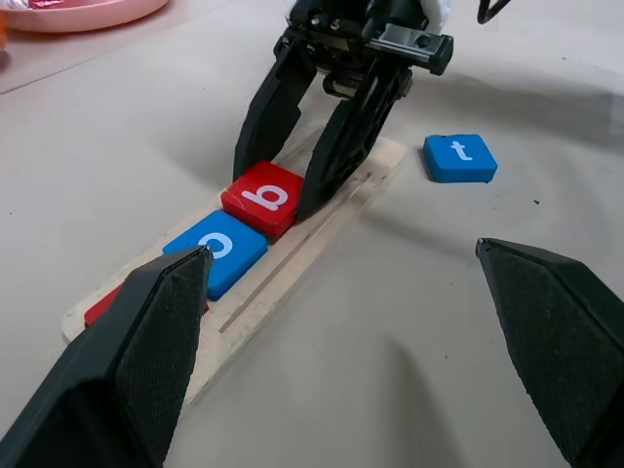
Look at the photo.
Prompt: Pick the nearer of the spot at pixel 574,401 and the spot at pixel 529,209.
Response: It's the spot at pixel 574,401.

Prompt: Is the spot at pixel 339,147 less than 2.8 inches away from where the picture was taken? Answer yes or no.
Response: no

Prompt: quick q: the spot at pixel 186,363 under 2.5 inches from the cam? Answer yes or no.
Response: no

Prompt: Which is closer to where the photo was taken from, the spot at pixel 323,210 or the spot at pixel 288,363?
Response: The spot at pixel 288,363 sits closer.

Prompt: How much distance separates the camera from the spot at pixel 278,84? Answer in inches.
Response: About 7.1 inches from the camera.

